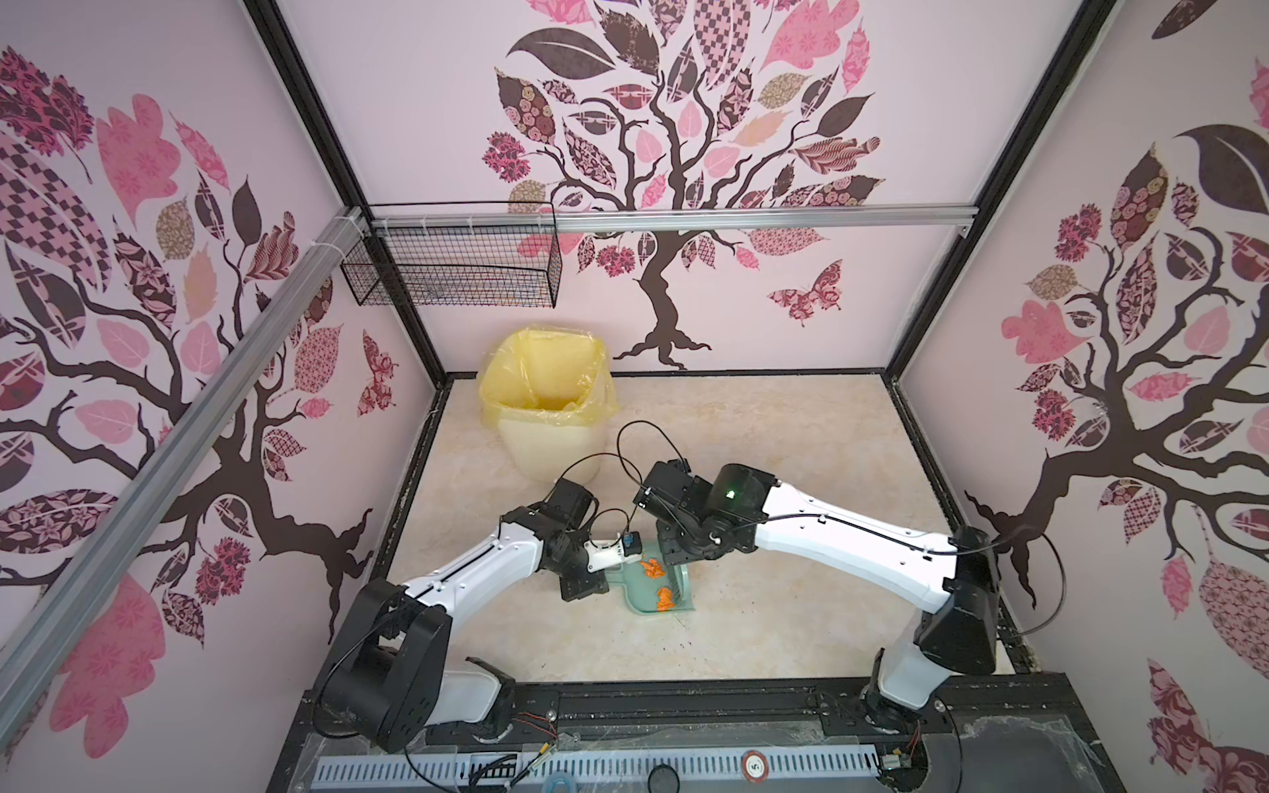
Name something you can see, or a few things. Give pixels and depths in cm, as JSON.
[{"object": "yellow bin liner bag", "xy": [531, 375], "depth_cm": 99.9}, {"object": "black base rail", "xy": [1005, 737], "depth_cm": 74.1}]
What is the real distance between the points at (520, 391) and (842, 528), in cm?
68.5
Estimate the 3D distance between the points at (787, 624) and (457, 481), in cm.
72.1
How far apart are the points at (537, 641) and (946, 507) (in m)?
0.891
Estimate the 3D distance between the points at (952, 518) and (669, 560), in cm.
71.8
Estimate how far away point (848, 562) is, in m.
0.473
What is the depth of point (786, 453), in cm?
107.7
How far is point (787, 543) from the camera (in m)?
0.494
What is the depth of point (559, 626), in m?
0.846
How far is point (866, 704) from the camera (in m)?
0.685
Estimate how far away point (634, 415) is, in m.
1.153
